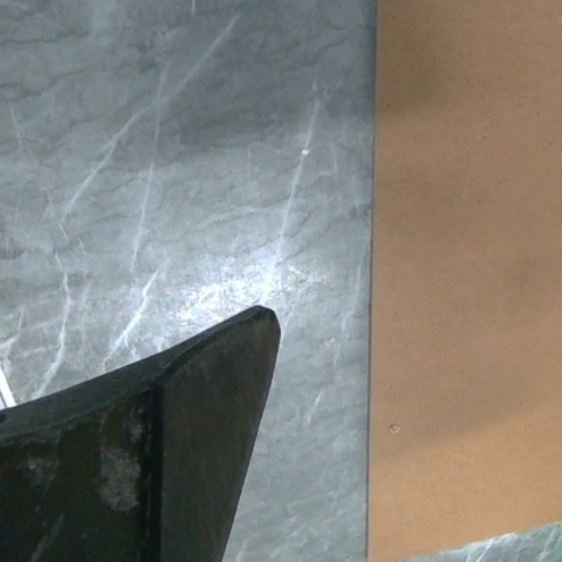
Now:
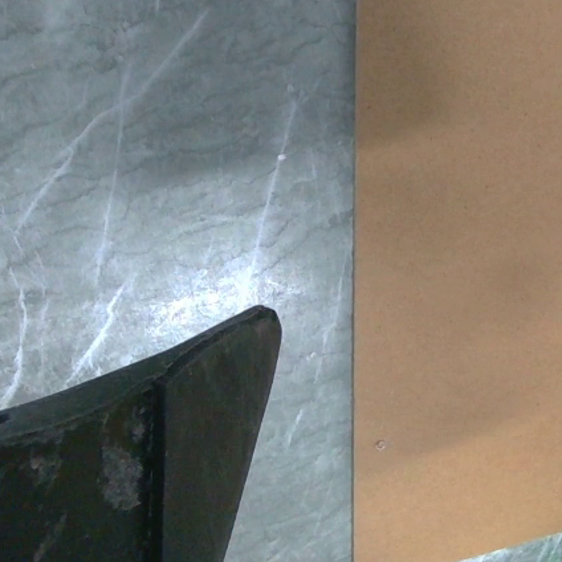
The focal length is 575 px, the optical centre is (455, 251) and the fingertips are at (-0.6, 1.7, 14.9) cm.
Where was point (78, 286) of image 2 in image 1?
[116, 271]
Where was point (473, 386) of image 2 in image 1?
[485, 374]
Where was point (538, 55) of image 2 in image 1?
[550, 56]
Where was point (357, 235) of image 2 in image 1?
[375, 227]
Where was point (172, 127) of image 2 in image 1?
[205, 124]
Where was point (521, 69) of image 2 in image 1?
[533, 70]
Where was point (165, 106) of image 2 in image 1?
[198, 104]
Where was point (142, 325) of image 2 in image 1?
[174, 308]
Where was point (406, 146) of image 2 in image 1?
[422, 142]
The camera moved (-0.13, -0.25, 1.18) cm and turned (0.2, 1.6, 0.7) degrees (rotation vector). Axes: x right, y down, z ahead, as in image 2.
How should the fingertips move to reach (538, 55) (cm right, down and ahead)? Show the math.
Match in image 1: (550, 56)
Lens distortion: small
With the camera's turn undone = (550, 56) rotated by (-0.2, -1.6, -0.7) degrees = (531, 58)
Parallax in x = 531 − 538 = -7 px, too small to triangulate
Estimated depth ≈ 23.5 cm
Right of the camera = (x − centre x) × depth / focal length = (538 − 455) × 23.5 / 575 = 3.4 cm
Down from the camera = (y − centre y) × depth / focal length = (55 − 251) × 23.5 / 575 = -8.0 cm
From the fingertips = (right, down, depth) − fingertips = (3.4, -8.0, 23.5) − (-0.6, 1.7, 14.9) = (4.0, -9.7, 8.6) cm
Would closing now pinch that exact spot? no
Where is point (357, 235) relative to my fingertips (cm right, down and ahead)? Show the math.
Match in image 1: (375, 227)
Lens distortion: small
With the camera's turn undone = (375, 227) rotated by (-0.2, -1.6, -0.7) degrees = (358, 230)
Parallax in y = 230 − 235 = -5 px, too small to triangulate
Estimated depth ≈ 23.4 cm
Right of the camera = (x − centre x) × depth / focal length = (357 − 455) × 23.4 / 575 = -4.0 cm
Down from the camera = (y − centre y) × depth / focal length = (235 − 251) × 23.4 / 575 = -0.7 cm
From the fingertips = (right, down, depth) − fingertips = (-4.0, -0.7, 23.4) − (-0.6, 1.7, 14.9) = (-3.4, -2.4, 8.5) cm
Would closing now pinch that exact spot? no
